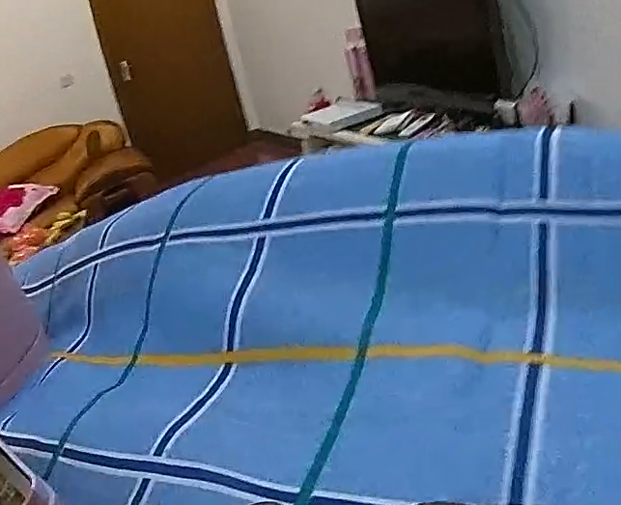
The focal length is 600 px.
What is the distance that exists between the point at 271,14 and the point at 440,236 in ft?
11.299

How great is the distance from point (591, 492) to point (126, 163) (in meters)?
3.514

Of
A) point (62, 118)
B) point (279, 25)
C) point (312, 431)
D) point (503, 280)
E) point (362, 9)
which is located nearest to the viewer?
point (312, 431)

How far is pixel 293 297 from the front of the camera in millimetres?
302

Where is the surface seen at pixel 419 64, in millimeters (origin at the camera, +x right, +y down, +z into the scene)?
(330, -651, 1945)

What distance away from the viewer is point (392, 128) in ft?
6.389

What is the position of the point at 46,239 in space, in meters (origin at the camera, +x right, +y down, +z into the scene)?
(-1.040, -0.103, 2.166)

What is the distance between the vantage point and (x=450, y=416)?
210 millimetres

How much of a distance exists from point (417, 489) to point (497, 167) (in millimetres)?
167

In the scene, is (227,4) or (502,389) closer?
(502,389)

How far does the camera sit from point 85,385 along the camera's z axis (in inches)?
13.31

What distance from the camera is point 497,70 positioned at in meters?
1.601

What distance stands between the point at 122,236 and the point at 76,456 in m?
0.177

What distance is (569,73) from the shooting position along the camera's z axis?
1513 millimetres

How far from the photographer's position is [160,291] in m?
0.358

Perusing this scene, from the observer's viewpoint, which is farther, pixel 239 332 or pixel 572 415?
pixel 239 332

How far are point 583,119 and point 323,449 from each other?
1.561 metres

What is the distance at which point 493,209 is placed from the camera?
0.899 ft

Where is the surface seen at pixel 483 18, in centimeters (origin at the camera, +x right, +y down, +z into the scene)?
(43.5, -68.6, 156.2)

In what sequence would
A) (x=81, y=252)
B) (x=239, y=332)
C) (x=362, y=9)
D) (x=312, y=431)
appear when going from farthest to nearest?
(x=362, y=9) → (x=81, y=252) → (x=239, y=332) → (x=312, y=431)

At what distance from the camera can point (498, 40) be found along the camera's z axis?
5.143ft

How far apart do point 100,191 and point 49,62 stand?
136.1cm

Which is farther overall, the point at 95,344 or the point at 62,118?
the point at 62,118
